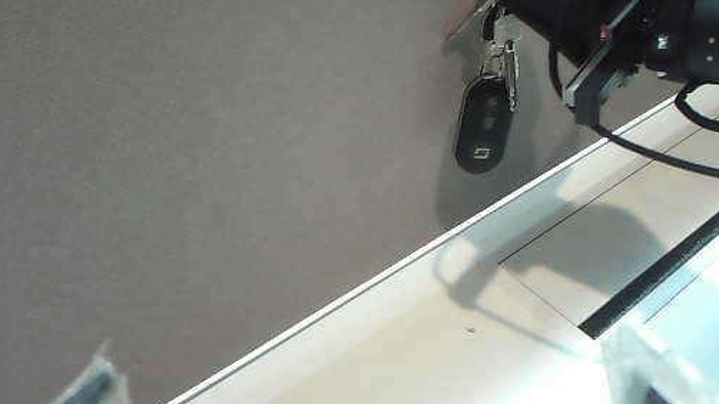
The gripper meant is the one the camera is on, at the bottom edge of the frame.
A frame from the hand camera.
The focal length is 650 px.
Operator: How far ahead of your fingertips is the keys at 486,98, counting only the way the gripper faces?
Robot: 0.329 m.
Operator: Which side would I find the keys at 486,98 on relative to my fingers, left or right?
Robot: Right.
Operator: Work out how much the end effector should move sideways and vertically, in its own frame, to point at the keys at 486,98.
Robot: Right 0.044 m and down 0.109 m.
